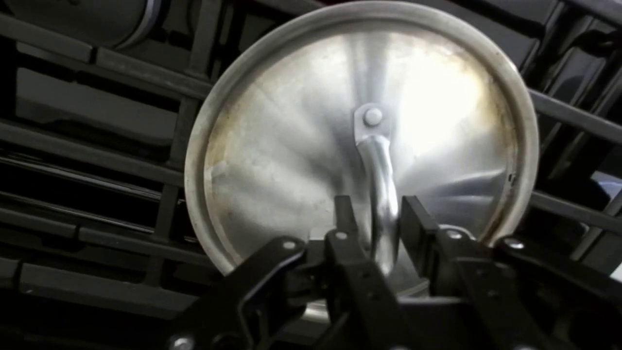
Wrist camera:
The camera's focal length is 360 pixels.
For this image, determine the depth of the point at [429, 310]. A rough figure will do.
Around 9 cm.
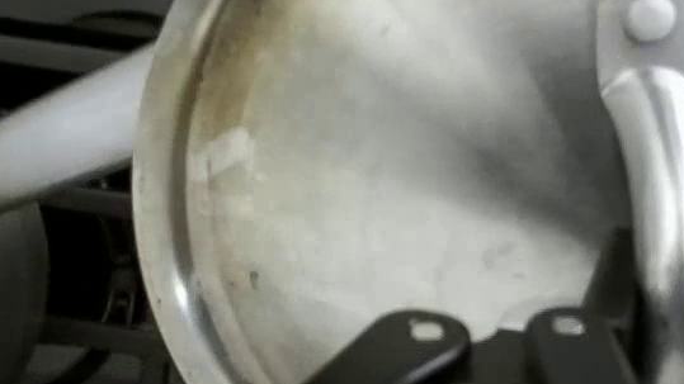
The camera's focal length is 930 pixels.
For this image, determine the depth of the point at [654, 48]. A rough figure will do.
Around 16 cm.
